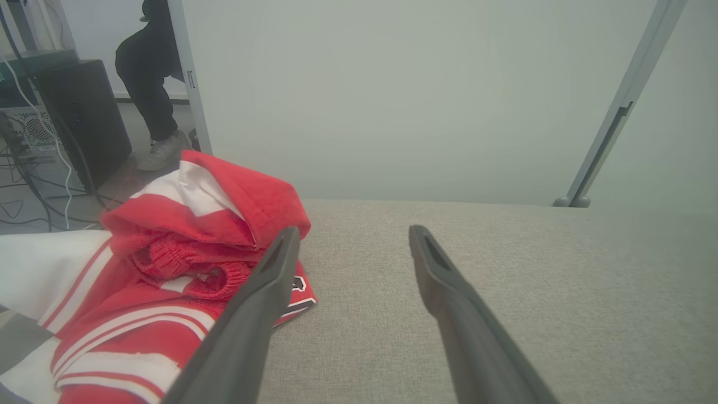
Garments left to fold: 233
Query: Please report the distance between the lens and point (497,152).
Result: 66.7 cm
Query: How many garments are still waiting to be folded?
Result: 233 garments
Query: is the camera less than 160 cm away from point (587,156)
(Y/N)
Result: Y
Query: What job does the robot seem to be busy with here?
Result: Handling or folding clothing
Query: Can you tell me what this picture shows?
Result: Two dark gripper fingers reach over a pale surface where a crumpled red and white garment lies on the left, with a person and some equipment in the background.
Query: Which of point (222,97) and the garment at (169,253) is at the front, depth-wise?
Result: the garment at (169,253)
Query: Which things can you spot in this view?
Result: A red and white garment, two gripper fingers, a pale tabletop, whitish panels, cables, dark equipment and part of a person.
